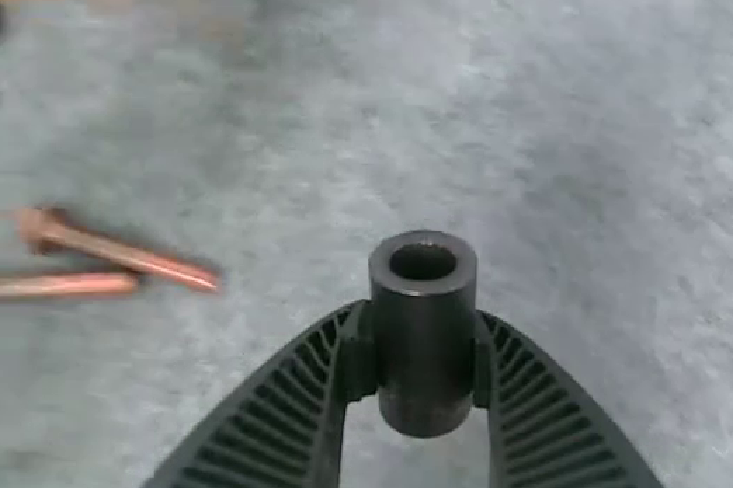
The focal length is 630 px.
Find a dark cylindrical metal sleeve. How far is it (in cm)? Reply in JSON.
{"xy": [413, 403], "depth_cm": 11.6}
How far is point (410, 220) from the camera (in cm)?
26.0
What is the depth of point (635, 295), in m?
0.258
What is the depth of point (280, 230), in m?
0.257
